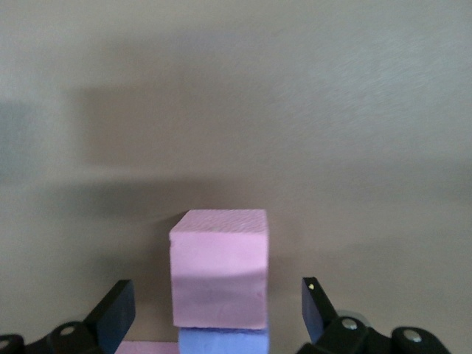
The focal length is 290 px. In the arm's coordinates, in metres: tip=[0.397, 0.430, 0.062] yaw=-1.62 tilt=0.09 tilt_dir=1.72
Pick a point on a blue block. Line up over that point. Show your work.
Blue block: at (195, 341)
Where the gripper would land: (218, 282)
Error right in the picture ≈ -0.015 m
Error up in the picture ≈ -0.038 m
Picture right, in the arm's axes = (cos(yaw), sin(yaw)) = (cos(-1.62), sin(-1.62)) = (-0.049, -0.999)
Picture up, in the arm's axes = (-sin(yaw), cos(yaw)) = (0.999, -0.049)
Move = error right × picture right + error up × picture up = -0.015 × (-0.049, -0.999) + (-0.038) × (0.999, -0.049) = (-0.037, 0.017) m
Target = tip + move = (0.397, 0.430) + (-0.037, 0.017) = (0.360, 0.447) m
Distance to move = √((-0.037)² + 0.017²) = 0.041 m
Lined up before the move (within 0.02 m)? 0.041 ≥ 0.02, so no
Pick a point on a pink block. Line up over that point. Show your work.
Pink block: at (218, 246)
Where the gripper would land: (218, 282)
Error right in the picture ≈ 0.001 m
Error up in the picture ≈ 0.022 m
Picture right, in the arm's axes = (cos(yaw), sin(yaw)) = (cos(-1.62), sin(-1.62)) = (-0.049, -0.999)
Picture up, in the arm's axes = (-sin(yaw), cos(yaw)) = (0.999, -0.049)
Move = error right × picture right + error up × picture up = 0.001 × (-0.049, -0.999) + 0.022 × (0.999, -0.049) = (0.022, -0.002) m
Target = tip + move = (0.397, 0.430) + (0.022, -0.002) = (0.419, 0.428) m
Distance to move = √(0.022² + (-0.002)²) = 0.022 m
Lined up before the move (within 0.02 m)? 0.022 ≥ 0.02, so no
